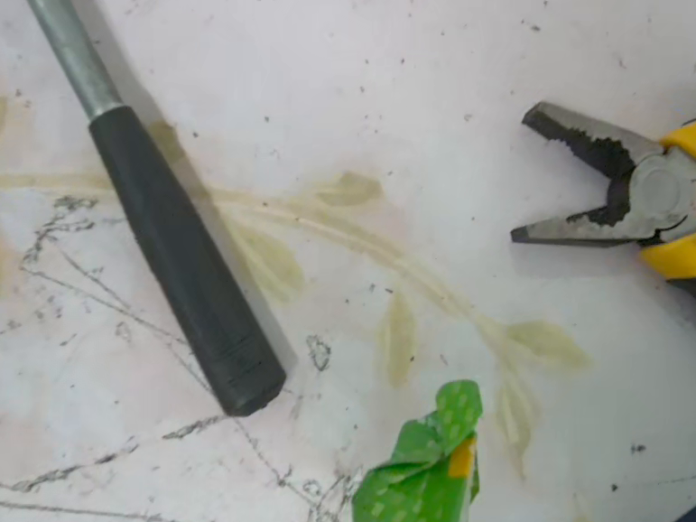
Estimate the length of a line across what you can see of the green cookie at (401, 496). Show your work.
True size ~ 2.3 cm
Opposite edges: (355, 492), (471, 502)
Apparent size = sqrt((471 - 355)**2 + (502 - 492)**2) = 116 px
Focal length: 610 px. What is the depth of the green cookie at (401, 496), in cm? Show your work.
Distance from the camera = focal length * true size / apparent size = 610 * 2.3 / 116 = 12.1 cm
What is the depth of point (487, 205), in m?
0.186
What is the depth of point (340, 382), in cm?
17.6
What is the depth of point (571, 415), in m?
0.189
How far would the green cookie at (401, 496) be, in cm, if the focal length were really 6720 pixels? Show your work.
Distance from the camera = focal length * true size / apparent size = 6720 * 2.3 / 116 = 133.2 cm
